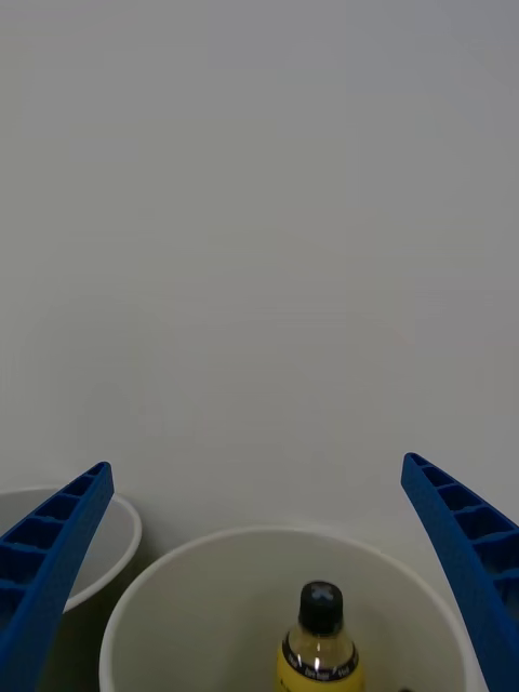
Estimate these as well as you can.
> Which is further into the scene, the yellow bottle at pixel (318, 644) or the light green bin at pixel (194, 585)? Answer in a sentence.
It would be the light green bin.
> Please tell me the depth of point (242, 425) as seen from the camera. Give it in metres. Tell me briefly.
Roughly 0.354 m from the viewpoint.
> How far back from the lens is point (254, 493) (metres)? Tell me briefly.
Maybe 0.359 m.
